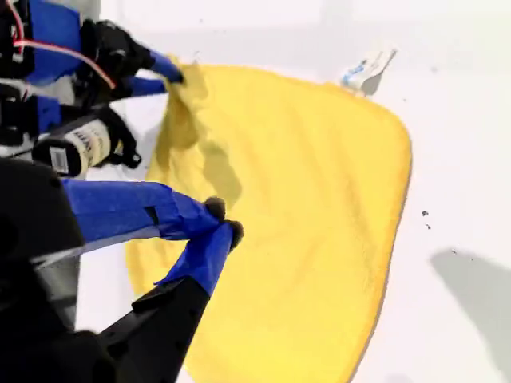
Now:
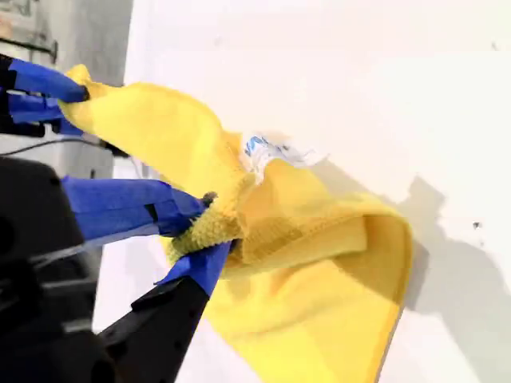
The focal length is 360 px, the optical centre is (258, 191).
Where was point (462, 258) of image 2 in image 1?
[419, 237]
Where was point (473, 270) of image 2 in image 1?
[428, 246]
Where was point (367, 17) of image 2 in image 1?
[331, 43]
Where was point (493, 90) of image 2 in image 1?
[434, 105]
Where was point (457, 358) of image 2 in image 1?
[420, 316]
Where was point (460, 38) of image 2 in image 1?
[407, 63]
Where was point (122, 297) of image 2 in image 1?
[105, 303]
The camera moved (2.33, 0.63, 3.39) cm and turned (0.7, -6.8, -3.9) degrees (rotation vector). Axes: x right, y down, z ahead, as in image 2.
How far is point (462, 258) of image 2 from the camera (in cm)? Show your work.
In image 1: (419, 237)
Lens distortion: small
Without the rotation = (419, 237) rotated by (-0.7, 6.8, 3.9) degrees = (470, 258)
Parallax in x = 470 - 462 = 8 px, too small to triangulate
Depth: about 17.3 cm
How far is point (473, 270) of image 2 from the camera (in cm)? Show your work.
In image 1: (428, 246)
Lens distortion: small
Without the rotation = (428, 246) rotated by (-0.7, 6.8, 3.9) degrees = (479, 268)
Parallax in x = 479 - 473 = 6 px, too small to triangulate
Depth: about 16.9 cm
